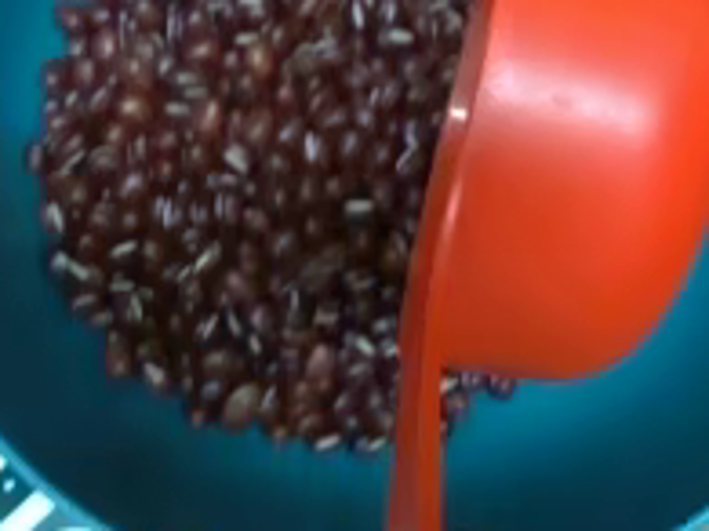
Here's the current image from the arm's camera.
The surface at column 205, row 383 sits 0.224 meters from the camera.
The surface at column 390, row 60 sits 0.229 meters from the camera.
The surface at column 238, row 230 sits 0.222 meters from the camera.
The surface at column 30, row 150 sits 0.226 meters from the camera.
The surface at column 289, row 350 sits 0.226 meters from the camera.
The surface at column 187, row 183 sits 0.223 meters from the camera.
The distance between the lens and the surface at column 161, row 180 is 0.222 meters.
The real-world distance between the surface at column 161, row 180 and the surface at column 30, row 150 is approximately 0.026 meters.
